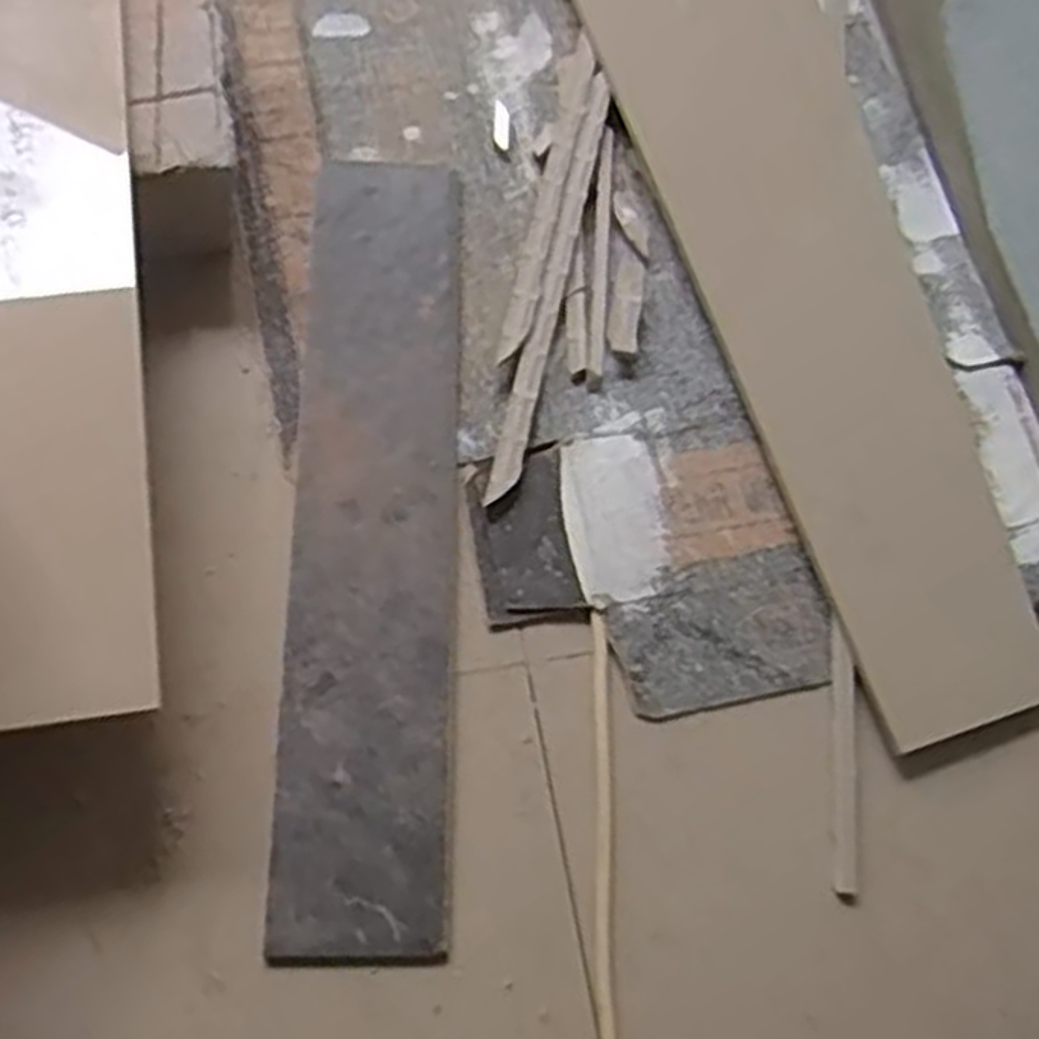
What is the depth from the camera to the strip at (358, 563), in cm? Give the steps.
Opposite edges: (379, 165), (353, 960)
Actual size across the view ≈ 37.8 cm
Apparent size = √((379 − 353)² + (960 − 165)²) = 795 px
Focal length ≈ 1100 px
Distance from the camera = focal length × actual size / apparent size = 1100 × 37.8 / 795 = 52.3 cm
